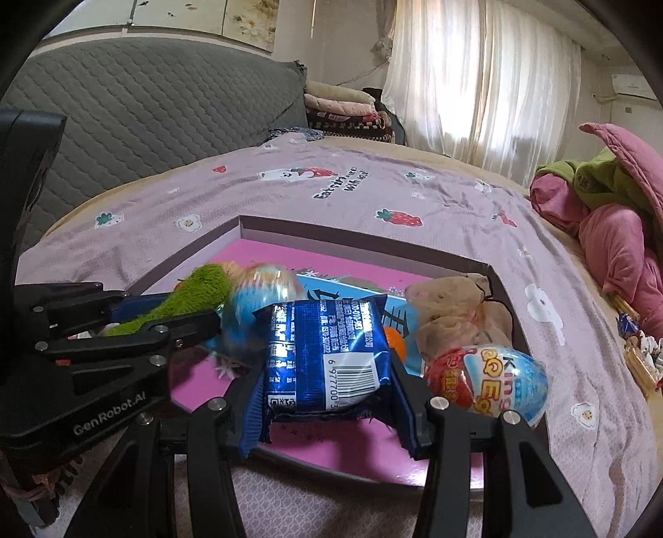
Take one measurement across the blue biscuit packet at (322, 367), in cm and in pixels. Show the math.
Actual span ~ 5.0 cm
Edges: (265, 371), (390, 363)
Span in the image = sqrt((390 - 265)**2 + (371 - 363)**2) = 125 px
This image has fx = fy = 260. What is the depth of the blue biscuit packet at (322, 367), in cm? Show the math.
Depth = focal length * actual span / span in the image = 260 * 5.0 / 125 = 10.4 cm
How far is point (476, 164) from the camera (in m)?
2.066
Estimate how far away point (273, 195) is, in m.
0.418
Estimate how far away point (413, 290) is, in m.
0.181
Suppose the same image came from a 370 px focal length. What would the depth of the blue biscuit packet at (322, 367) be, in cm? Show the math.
Depth = focal length * actual span / span in the image = 370 * 5.0 / 125 = 14.8 cm
